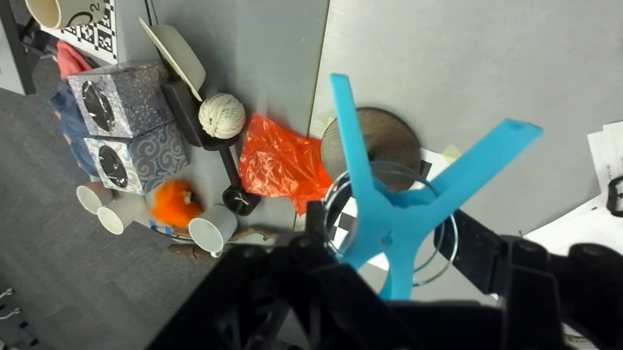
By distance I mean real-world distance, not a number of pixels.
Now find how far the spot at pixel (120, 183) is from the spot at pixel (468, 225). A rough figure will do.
My estimate is 73 centimeters.
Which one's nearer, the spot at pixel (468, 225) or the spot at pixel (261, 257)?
That's the spot at pixel (261, 257).
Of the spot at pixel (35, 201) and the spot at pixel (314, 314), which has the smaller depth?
The spot at pixel (314, 314) is closest.
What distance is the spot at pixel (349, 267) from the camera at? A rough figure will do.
10 centimeters from the camera.
